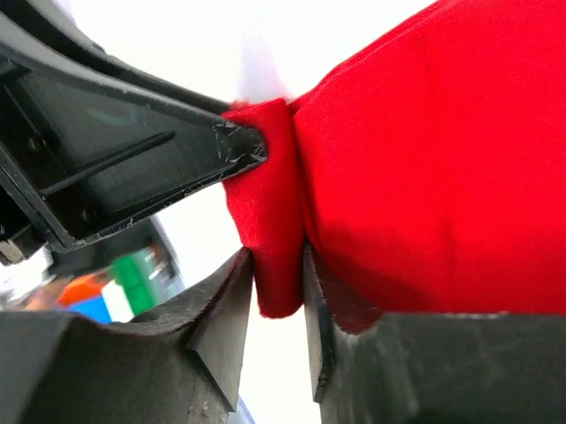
How much distance separates the camera from the red sock at (274, 230)? Reply in plain English.
The distance from the camera to the red sock at (274, 230) comes out to 136 mm.
Where along the depth axis is the surface at (281, 238), counting from the camera? Reply in plain English.
From the viewpoint of this photo, the surface at (281, 238) is 137 mm away.
What depth would a depth sensor at the camera report for the surface at (35, 26)? Reply in plain English.
The distance from the camera to the surface at (35, 26) is 132 mm.
What's the z-distance of the surface at (303, 134) from the camera? Reply in plain English.
The surface at (303, 134) sits 130 mm from the camera.
For this image, determine the depth of the surface at (289, 314). Reply in plain English.
Relative to the camera, the surface at (289, 314) sits at a depth of 149 mm.
How far is the surface at (281, 238) located from the red sock at (274, 230)? Reply in plain English.
The distance separating the surface at (281, 238) and the red sock at (274, 230) is roughly 4 mm.
